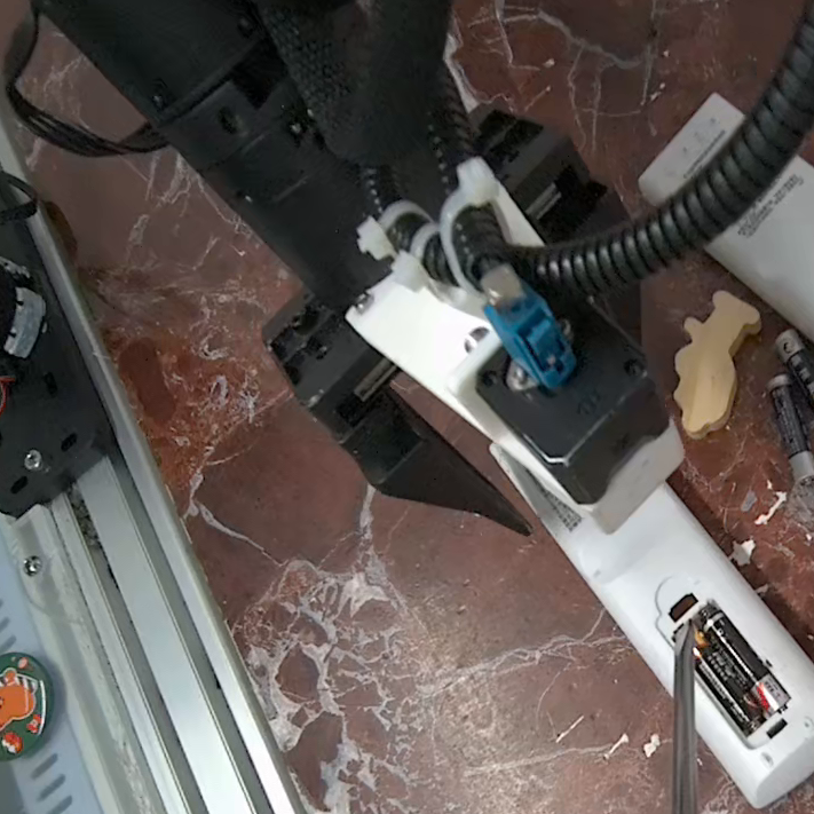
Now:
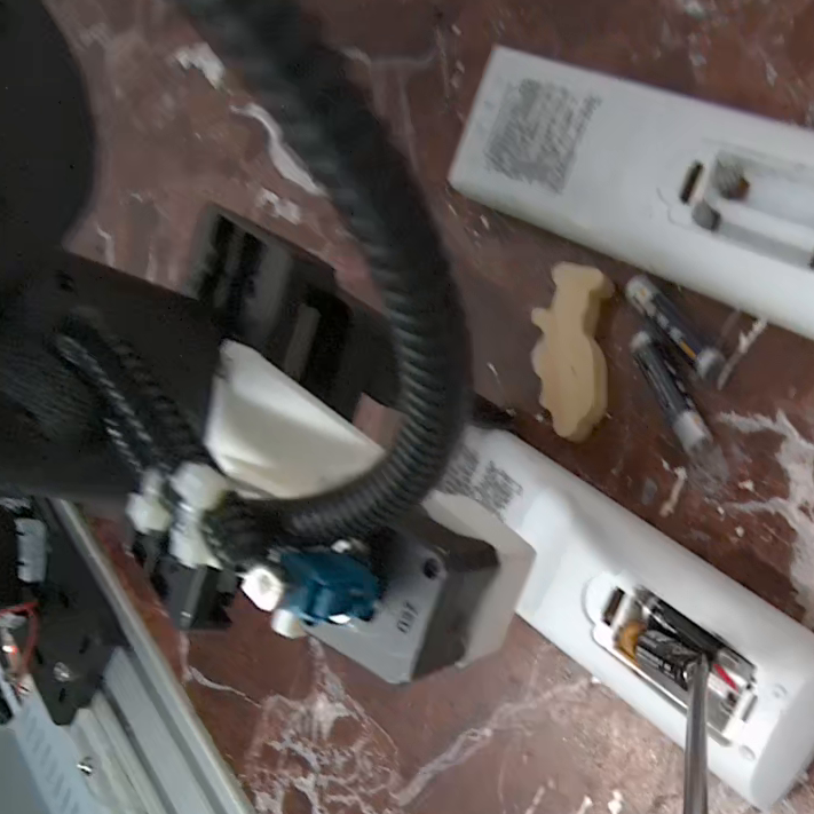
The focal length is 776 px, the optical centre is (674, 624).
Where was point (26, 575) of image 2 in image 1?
[12, 347]
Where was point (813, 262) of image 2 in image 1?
out of view
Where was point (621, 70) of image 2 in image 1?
[810, 161]
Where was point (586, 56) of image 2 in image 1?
hidden
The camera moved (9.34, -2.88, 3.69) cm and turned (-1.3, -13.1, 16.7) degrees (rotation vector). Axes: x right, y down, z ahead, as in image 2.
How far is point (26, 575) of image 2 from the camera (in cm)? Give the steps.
In image 1: (12, 347)
Lens distortion: small, but non-square pixels can throw off triangulation
Depth ≈ 43.9 cm
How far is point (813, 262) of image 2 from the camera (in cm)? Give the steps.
In image 1: out of view, so can't triangulate
Depth ≈ 22.5 cm
